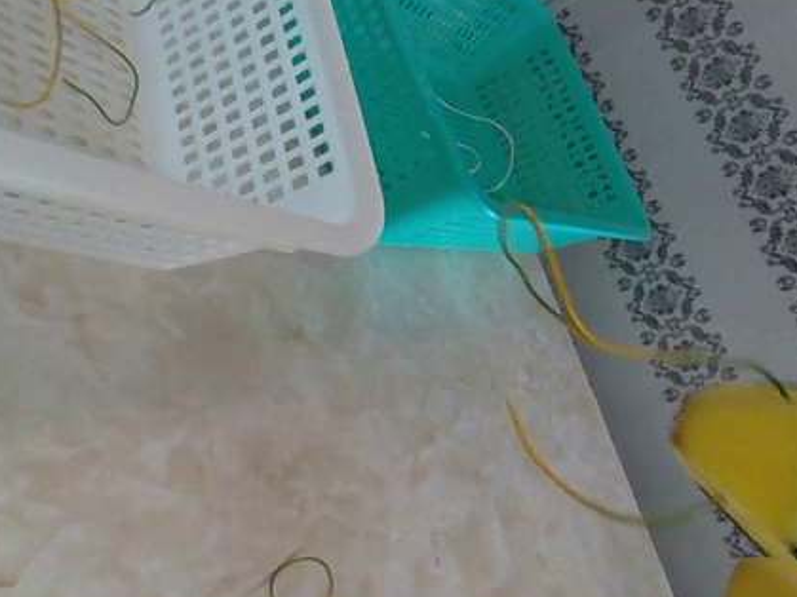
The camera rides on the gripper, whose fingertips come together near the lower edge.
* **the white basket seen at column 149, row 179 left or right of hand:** left
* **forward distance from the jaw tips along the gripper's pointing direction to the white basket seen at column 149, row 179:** 155 mm
